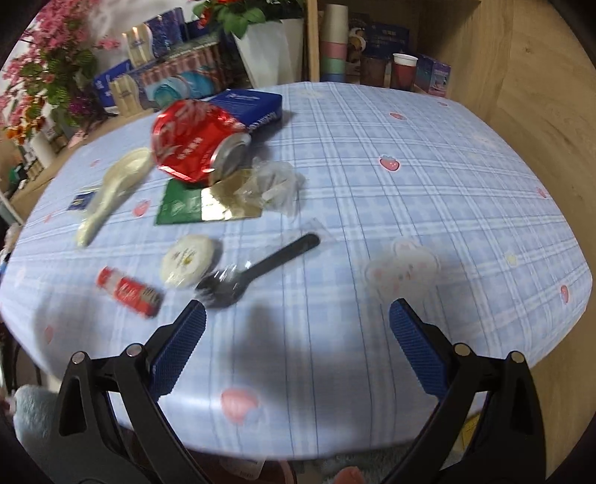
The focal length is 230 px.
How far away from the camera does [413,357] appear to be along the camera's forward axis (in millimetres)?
79

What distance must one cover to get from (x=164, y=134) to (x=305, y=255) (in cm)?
18.2

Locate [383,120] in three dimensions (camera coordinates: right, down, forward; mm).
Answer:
(136, -191, 316)

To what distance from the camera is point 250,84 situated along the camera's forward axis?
1.718ft

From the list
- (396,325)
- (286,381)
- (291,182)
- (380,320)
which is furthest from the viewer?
(291,182)

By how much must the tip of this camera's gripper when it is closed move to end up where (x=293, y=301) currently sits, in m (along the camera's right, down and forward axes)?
(-0.005, 0.007, 0.028)

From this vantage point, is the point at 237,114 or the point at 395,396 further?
the point at 237,114

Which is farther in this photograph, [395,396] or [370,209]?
[370,209]

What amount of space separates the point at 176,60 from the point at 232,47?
0.211m

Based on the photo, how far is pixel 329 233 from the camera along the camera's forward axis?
190 mm

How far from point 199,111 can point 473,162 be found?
372 millimetres

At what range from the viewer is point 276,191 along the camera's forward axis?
19.6 centimetres

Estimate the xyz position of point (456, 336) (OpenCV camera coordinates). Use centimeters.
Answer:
(11.8, 7.3, 12.9)

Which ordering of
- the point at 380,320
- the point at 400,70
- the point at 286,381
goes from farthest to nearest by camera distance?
the point at 400,70
the point at 380,320
the point at 286,381

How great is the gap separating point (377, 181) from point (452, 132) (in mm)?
245

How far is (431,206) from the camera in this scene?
0.668 feet

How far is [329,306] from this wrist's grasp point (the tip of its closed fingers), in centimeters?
3.3

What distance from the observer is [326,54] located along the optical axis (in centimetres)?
40.7

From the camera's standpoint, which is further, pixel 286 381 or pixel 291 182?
pixel 291 182

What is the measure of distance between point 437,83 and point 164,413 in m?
0.852

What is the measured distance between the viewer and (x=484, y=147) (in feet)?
0.945

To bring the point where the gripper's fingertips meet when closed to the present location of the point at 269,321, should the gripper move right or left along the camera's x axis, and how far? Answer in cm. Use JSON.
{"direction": "left", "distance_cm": 2.1}

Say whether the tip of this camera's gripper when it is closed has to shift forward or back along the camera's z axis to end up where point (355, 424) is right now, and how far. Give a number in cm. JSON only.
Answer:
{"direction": "back", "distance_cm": 2.4}

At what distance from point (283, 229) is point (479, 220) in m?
0.209

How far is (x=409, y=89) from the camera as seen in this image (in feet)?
1.511

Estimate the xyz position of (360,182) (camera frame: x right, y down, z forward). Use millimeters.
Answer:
(63, -57, 225)

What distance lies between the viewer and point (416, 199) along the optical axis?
0.688 ft
